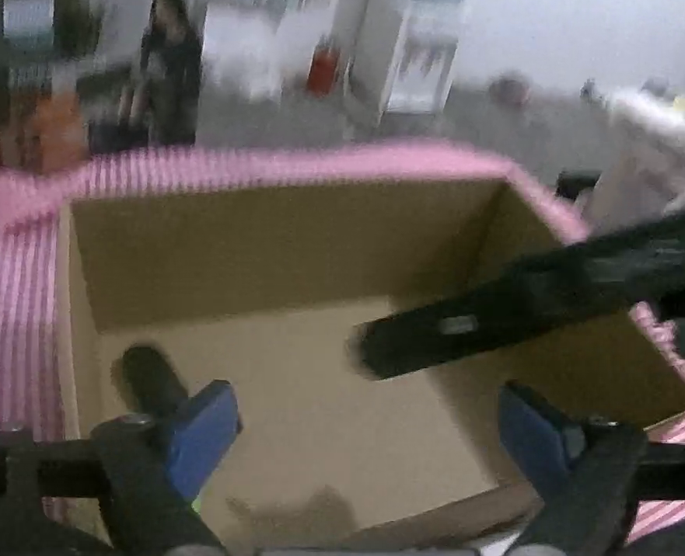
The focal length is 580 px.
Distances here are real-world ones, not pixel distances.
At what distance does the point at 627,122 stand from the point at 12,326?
819 mm

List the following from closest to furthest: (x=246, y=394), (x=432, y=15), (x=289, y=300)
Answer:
(x=246, y=394) → (x=289, y=300) → (x=432, y=15)

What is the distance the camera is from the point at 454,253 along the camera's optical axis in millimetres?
442

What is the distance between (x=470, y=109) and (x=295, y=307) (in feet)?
5.79

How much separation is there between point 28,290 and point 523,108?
6.870 ft

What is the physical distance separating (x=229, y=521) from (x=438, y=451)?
5.41 inches

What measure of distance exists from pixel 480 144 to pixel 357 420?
5.215 ft

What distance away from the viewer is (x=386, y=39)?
1.74 metres

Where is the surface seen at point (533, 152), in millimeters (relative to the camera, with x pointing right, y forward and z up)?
(639, 1840, 419)

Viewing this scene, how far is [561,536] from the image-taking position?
65mm

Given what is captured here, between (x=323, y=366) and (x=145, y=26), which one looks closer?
(x=323, y=366)

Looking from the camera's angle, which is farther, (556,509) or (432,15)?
(432,15)

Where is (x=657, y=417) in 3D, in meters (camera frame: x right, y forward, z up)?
(0.185, 0.300, -0.084)

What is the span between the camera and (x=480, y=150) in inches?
69.96

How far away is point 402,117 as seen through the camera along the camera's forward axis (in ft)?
6.01

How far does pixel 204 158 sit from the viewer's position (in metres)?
0.54

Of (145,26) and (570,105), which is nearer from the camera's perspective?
(145,26)

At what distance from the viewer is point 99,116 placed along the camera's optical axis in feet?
3.57

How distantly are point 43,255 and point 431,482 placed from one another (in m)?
0.32

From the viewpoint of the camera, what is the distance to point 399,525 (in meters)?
0.20

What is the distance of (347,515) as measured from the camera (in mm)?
311

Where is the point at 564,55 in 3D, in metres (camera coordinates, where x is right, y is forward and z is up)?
(0.933, 2.194, 0.937)

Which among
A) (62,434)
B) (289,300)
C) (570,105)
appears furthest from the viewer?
(570,105)
